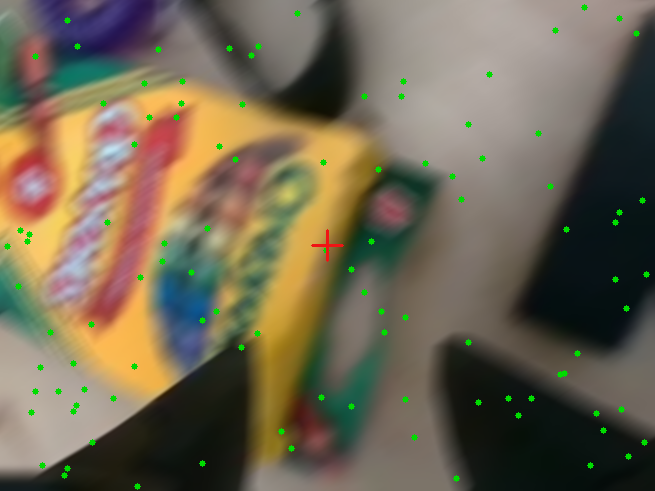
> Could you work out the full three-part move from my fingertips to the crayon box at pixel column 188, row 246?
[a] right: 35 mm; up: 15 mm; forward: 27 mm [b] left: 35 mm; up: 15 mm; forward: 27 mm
[b]
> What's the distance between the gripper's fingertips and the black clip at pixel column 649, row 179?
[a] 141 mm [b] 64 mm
[b]
